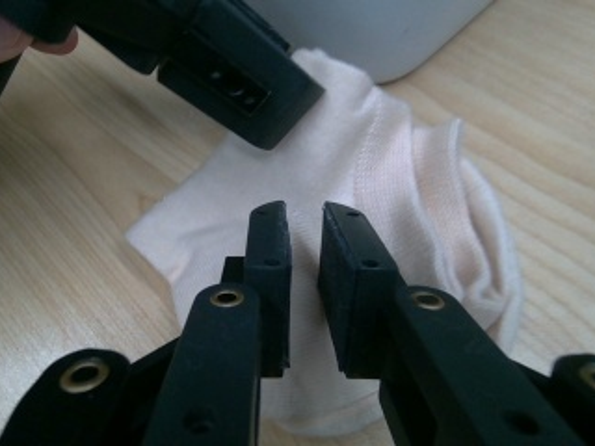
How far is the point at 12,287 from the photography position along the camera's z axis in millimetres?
120

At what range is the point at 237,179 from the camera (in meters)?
0.111

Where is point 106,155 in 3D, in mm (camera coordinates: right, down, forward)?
(-71, -25, 147)

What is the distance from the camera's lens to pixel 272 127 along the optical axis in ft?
0.349

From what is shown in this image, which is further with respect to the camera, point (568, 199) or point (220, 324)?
point (568, 199)

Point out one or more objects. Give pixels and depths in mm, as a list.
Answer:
- pale cream sock (398, 177): 109 mm

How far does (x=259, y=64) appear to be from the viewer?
0.094 metres

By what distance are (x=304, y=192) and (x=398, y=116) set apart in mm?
41

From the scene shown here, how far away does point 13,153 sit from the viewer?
14.5 cm

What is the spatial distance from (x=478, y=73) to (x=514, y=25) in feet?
0.132

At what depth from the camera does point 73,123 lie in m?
0.154

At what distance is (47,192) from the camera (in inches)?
5.42

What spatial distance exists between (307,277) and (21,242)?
3.88 inches

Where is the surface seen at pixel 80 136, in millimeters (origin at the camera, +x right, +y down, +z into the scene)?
(-84, -34, 151)

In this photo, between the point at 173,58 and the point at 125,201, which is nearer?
the point at 173,58

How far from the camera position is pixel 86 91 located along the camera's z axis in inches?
6.37

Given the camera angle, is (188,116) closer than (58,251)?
No

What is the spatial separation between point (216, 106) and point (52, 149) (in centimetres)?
8.7
